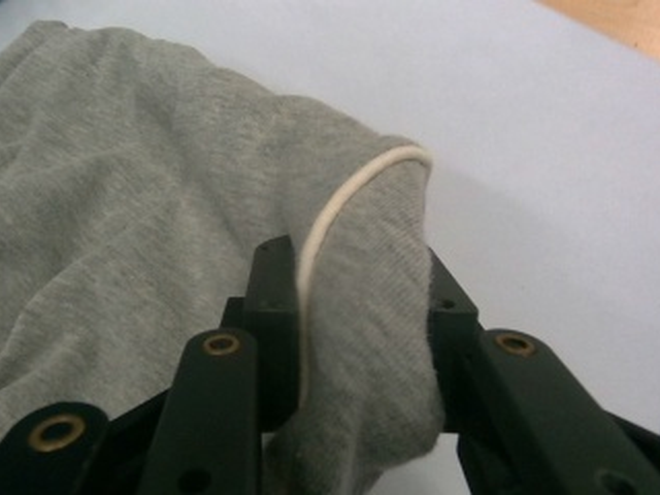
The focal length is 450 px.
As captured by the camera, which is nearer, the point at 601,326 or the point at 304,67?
the point at 601,326

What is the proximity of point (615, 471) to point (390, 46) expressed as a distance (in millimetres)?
202

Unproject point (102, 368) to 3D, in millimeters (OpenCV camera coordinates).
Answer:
(-60, 32, 113)

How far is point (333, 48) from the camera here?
8.51 inches

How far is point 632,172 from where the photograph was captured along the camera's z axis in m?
0.180

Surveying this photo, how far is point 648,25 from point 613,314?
0.164 m

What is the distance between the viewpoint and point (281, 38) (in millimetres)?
223

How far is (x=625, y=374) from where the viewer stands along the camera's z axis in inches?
6.03

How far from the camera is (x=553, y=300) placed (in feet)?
0.537

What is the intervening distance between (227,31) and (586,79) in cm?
16.9

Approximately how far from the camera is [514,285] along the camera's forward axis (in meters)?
0.167

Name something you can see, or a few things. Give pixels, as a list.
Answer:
- garment [56,194]

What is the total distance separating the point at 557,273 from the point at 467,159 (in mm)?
56

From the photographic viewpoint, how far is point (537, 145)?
18.7cm

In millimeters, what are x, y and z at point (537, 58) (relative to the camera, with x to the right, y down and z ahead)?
(91, -83, 204)

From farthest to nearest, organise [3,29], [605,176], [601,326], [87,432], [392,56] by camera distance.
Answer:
[3,29]
[392,56]
[605,176]
[601,326]
[87,432]

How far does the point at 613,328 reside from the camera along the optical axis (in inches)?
6.25

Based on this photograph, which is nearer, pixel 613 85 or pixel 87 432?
pixel 87 432
